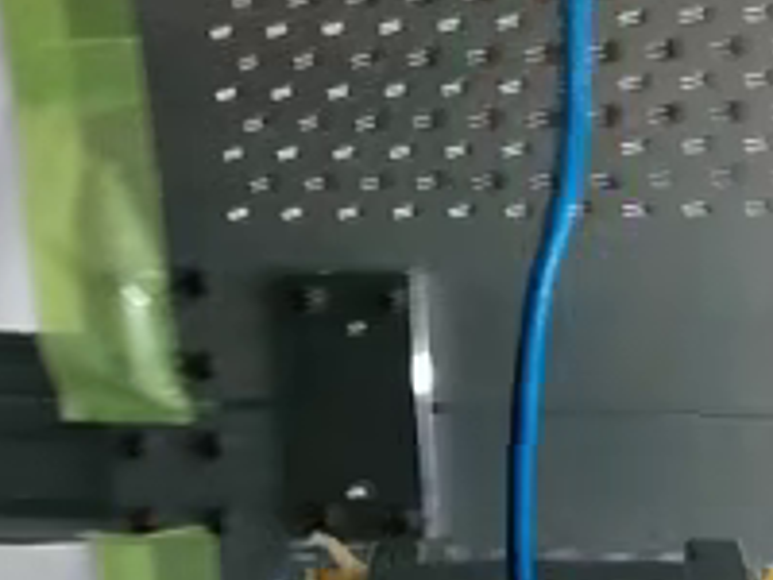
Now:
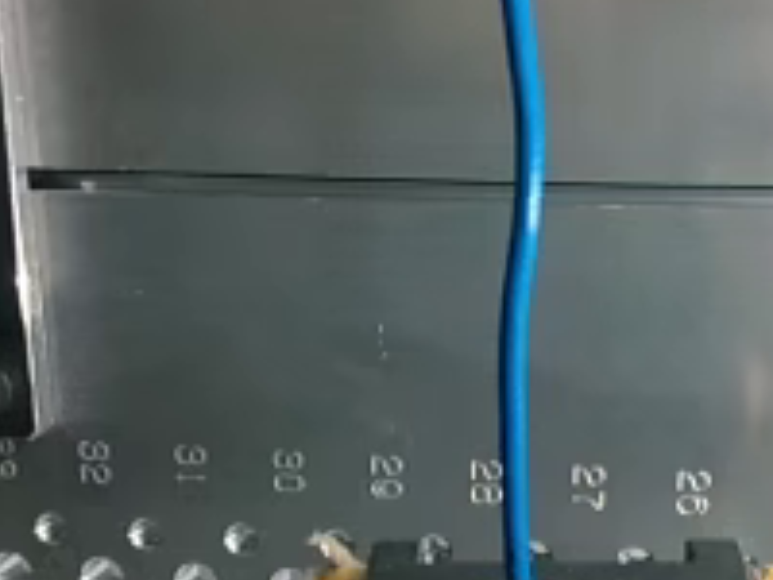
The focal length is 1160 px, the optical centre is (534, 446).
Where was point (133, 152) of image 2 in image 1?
[487, 394]
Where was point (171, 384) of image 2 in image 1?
[501, 514]
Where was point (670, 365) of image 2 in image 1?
out of view
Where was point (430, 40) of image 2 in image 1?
[648, 338]
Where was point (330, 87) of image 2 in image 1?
[594, 361]
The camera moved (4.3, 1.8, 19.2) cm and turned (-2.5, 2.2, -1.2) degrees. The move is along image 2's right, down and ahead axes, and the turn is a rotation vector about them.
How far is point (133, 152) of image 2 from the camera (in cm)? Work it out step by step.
In image 1: (487, 394)
Lens distortion: small
Without the rotation = (487, 394) rotated by (2.5, -2.2, 1.2) degrees = (444, 342)
Shift in x = 444 - 133 = 311 px
Pixels from centre = 444 - 534 = -90 px
Depth = (focal length · move right - pixels from centre · move ahead) / shift = (1160 · 4.3 - (-90) · 19.2) / 311 = (4988 - (-1728)) / 311 = 6716 / 311 = 21.6 cm
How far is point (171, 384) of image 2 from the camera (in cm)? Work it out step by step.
In image 1: (501, 514)
Lens distortion: small
Without the rotation = (501, 514) rotated by (2.5, -2.2, 1.2) degrees = (456, 462)
Shift in x = 456 - 171 = 285 px
Pixels from centre = 456 - 534 = -78 px
Depth = (focal length · move right - pixels from centre · move ahead) / shift = (1160 · 4.3 - (-78) · 19.2) / 285 = (4988 - (-1497.6)) / 285 = 6485.6 / 285 = 22.8 cm
